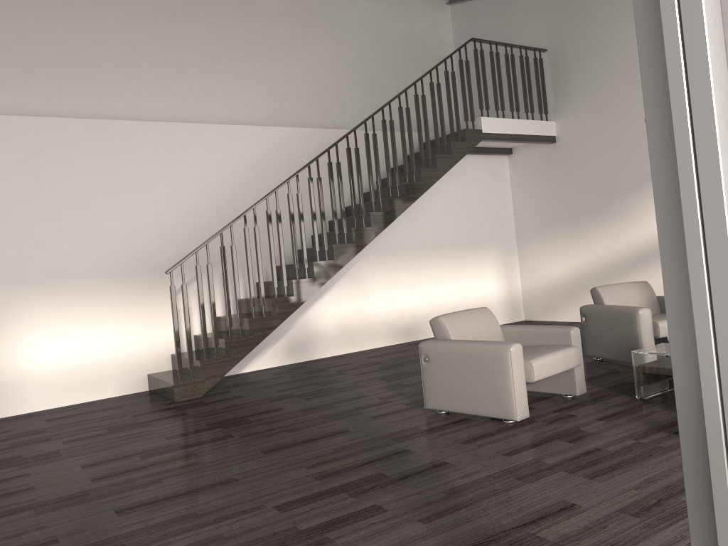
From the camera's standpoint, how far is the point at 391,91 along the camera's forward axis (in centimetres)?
1030

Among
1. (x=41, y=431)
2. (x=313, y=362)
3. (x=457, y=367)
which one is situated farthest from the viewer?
(x=313, y=362)

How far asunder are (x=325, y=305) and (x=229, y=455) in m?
4.15

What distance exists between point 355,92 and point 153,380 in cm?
544

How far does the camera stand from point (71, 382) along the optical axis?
6.52 metres

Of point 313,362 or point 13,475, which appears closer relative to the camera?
point 13,475

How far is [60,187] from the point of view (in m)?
6.59

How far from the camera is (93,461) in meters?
4.30

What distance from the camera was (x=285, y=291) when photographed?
6.84 m

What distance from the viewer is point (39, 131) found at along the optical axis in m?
6.52

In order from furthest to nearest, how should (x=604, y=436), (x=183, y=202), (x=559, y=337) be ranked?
1. (x=183, y=202)
2. (x=559, y=337)
3. (x=604, y=436)

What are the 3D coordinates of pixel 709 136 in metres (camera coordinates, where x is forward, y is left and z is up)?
(1.04, -0.57, 0.18)

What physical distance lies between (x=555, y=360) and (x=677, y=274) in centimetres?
340

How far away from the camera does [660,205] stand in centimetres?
117

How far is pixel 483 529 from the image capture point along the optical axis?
105 inches

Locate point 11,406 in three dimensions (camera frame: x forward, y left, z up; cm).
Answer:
(621, 347, -155)

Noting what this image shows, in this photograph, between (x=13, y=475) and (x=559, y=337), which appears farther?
(x=559, y=337)

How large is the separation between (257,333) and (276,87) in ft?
13.5

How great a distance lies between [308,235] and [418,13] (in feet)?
16.1

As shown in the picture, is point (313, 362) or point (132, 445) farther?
point (313, 362)

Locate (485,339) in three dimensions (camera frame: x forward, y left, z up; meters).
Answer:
(4.95, -0.95, -0.71)

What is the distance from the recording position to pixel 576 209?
30.1 ft

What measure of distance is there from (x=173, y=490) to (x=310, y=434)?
1136mm
